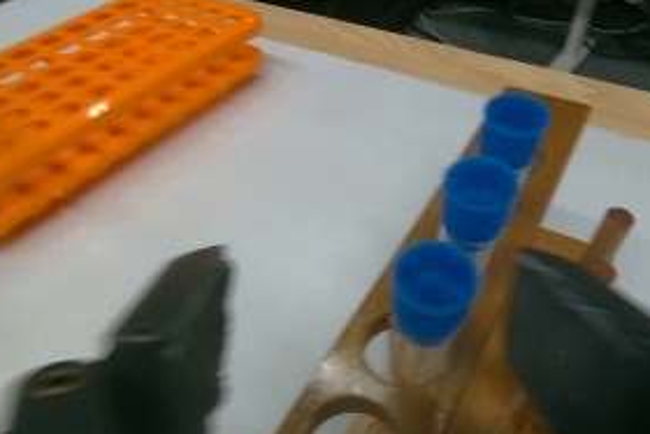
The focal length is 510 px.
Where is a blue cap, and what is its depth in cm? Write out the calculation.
Pixel: (435, 272)
Edges: (436, 242), (436, 342)
Size in the image = 342 − 242 = 100 px
Actual size ≈ 2.0 cm
Depth = focal length × actual size / size in the image = 510 × 2.0 / 100 = 10.2 cm
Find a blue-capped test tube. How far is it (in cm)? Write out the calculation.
Pixel: (479, 193)
Edges: (444, 193), (505, 222)
Size in the image = √((505 − 444)² + (222 − 193)²) = 68 px
Actual size ≈ 1.5 cm
Depth = focal length × actual size / size in the image = 510 × 1.5 / 68 = 11.2 cm
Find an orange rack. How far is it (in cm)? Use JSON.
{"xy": [52, 110], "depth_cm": 29.4}
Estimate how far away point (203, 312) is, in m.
0.08
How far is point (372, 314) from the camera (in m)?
0.14
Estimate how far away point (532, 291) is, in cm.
8.5
